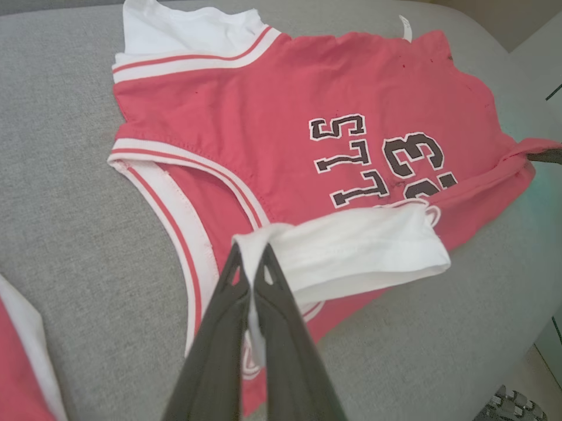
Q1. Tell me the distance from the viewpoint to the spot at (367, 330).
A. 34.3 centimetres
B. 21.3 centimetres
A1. B

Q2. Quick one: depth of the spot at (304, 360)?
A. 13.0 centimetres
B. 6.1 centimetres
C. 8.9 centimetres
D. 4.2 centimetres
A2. B

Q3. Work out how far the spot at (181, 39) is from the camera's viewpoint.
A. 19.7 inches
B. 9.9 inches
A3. B

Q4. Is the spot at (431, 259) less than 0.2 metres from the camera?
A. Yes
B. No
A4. A

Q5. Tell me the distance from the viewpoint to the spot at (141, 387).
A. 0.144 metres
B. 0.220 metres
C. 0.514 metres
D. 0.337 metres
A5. A

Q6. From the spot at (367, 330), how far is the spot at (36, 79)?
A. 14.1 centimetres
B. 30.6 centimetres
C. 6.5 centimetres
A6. B

